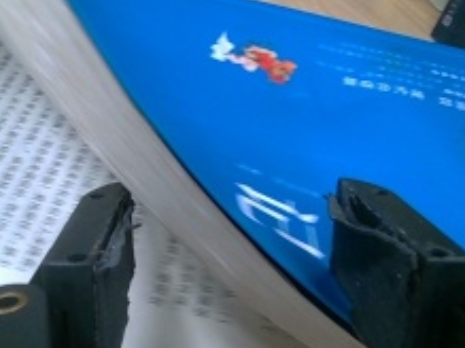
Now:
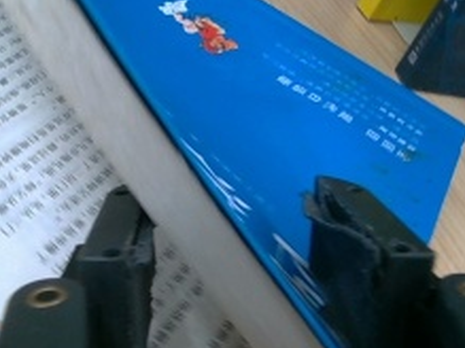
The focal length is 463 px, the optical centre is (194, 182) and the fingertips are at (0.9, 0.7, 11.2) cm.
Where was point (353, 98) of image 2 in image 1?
[409, 72]
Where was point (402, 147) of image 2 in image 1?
out of view
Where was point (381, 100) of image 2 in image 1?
[429, 63]
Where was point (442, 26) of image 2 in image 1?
out of view
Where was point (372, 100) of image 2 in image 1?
[423, 67]
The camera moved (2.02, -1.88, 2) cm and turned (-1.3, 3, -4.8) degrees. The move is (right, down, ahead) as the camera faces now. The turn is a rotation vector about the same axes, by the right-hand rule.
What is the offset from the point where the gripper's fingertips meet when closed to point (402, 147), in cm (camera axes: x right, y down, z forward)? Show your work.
Same point in image 1: out of view, so can't triangulate
Estimated depth: about 16.9 cm
Right of the camera = (x - centre x) * depth / focal length = (402 - 194) * 16.9 / 463 = 7.6 cm
Down from the camera = (y - centre y) * depth / focal length = (147 - 182) * 16.9 / 463 = -1.3 cm
Offset = (right, down, depth) - fingertips = (7.6, -1.3, 16.9) - (0.9, 0.7, 11.2) = (6.7, -2.0, 5.7) cm
Is that point where the fingertips would close? no
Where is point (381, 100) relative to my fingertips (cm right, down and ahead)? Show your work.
Same point in image 1: (429, 63)
Lens distortion: small
Corrected for the turn = (429, 63) rotated by (1.3, -3, 4.8) degrees = (410, 74)
Parallax in x = 410 - 381 = 29 px
Pixels from centre = 410 - 194 = 216 px
Depth = (focal length * move right - pixels from centre * move ahead) / parallax = (463 * 2.02 - 216 * 2) / 29 = (935.26 - 432) / 29 = 503.26 / 29 = 17.4 cm
Right of the camera = (x - centre x) * depth / focal length = (381 - 194) * 17.4 / 463 = 7.0 cm
Down from the camera = (y - centre y) * depth / focal length = (100 - 182) * 17.4 / 463 = -3.1 cm
Offset = (right, down, depth) - fingertips = (7.0, -3.1, 17.4) - (0.9, 0.7, 11.2) = (6.1, -3.8, 6.2) cm
Is that point where the fingertips would close? no
